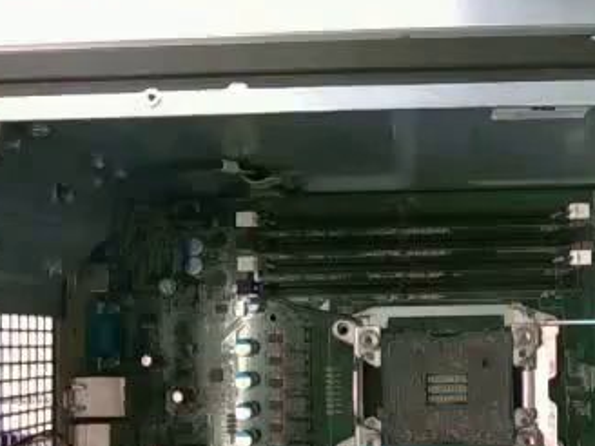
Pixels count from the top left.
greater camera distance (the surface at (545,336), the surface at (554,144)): The surface at (545,336)
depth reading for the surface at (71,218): 279 mm
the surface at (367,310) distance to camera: 327 mm
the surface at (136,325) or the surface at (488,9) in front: The surface at (488,9)
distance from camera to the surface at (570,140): 251 mm
